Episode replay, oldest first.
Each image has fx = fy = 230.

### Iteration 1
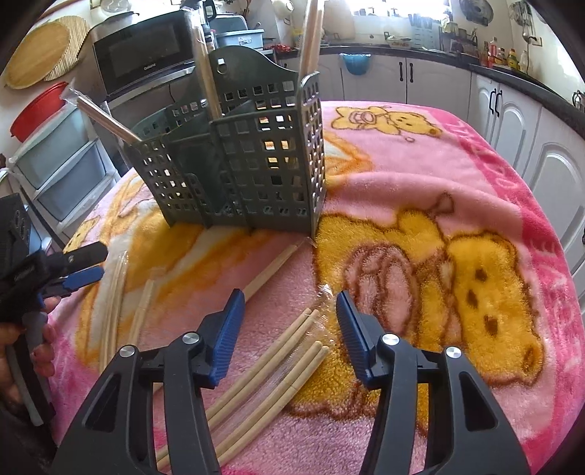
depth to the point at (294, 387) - 108 mm
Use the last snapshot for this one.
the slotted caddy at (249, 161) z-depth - 148 mm
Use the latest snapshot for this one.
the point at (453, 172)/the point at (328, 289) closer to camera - The point at (328, 289)

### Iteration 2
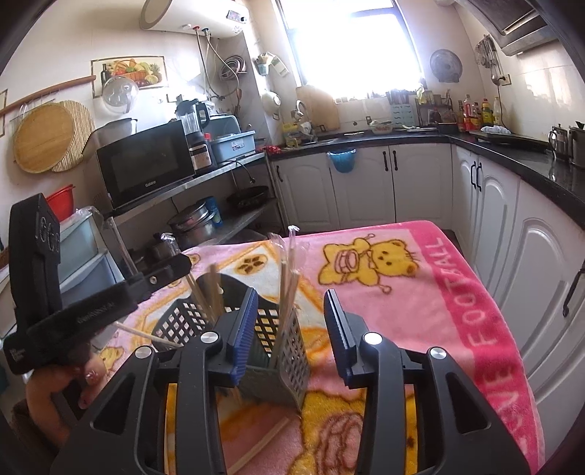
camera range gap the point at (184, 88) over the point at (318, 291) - 823 mm

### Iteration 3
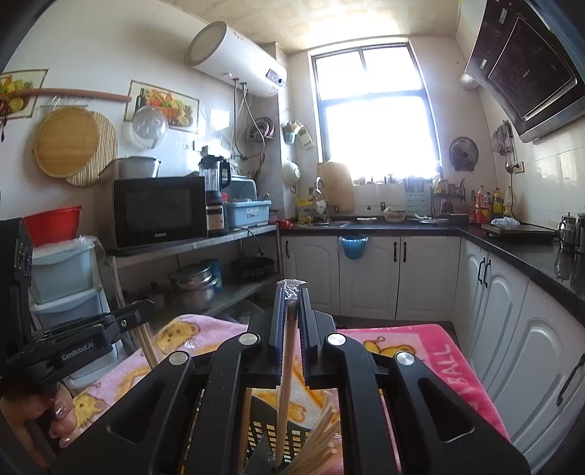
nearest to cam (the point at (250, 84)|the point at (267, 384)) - The point at (267, 384)
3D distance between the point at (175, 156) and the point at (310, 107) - 1423 mm
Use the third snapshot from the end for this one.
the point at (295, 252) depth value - 178 mm
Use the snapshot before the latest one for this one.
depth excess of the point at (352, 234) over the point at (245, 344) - 490 mm
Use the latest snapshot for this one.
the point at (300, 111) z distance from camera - 2004 mm
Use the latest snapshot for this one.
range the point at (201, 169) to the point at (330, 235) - 905 mm
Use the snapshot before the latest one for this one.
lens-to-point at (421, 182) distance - 1208 mm
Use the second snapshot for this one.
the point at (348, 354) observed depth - 71 mm
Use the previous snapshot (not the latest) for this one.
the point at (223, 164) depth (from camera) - 1256 mm
